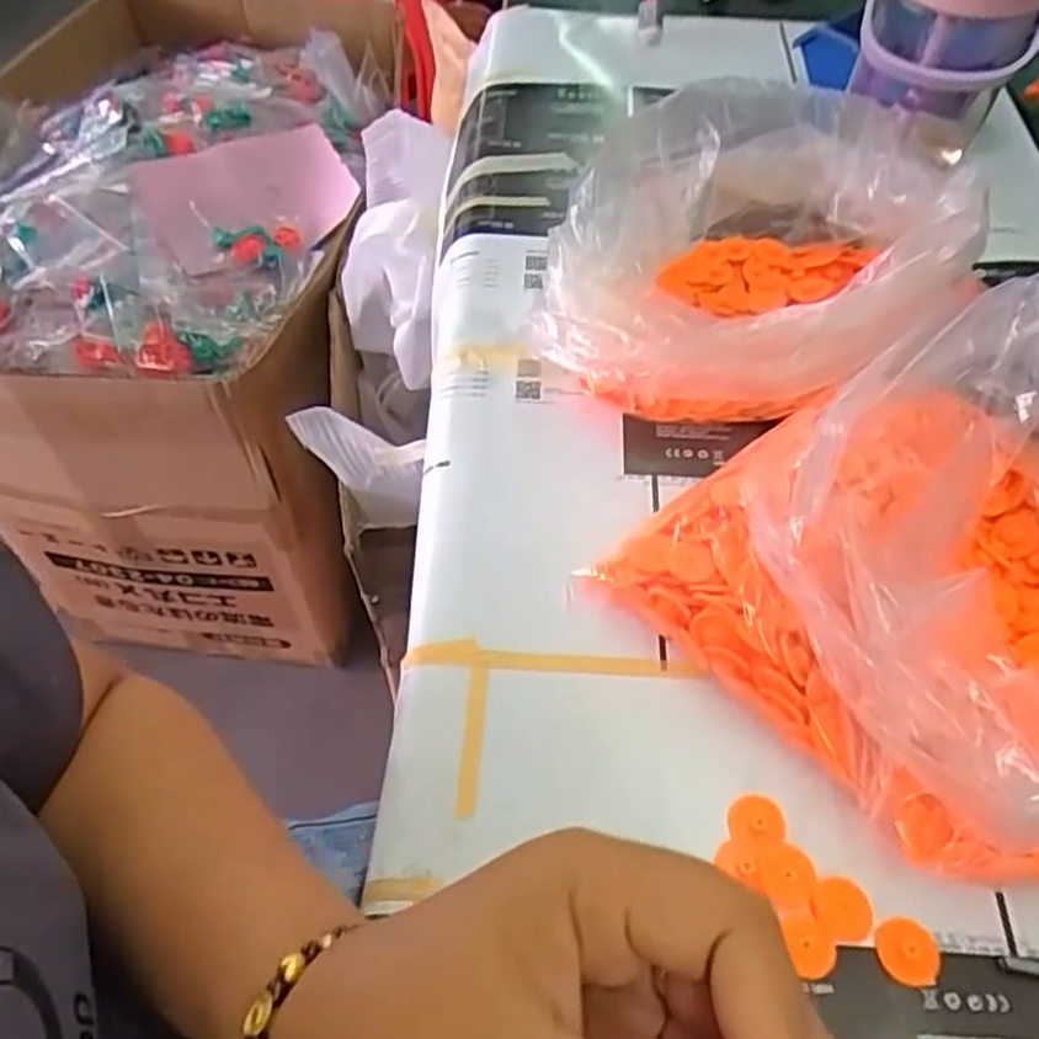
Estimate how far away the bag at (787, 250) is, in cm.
44.9
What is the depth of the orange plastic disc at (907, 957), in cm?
30.4
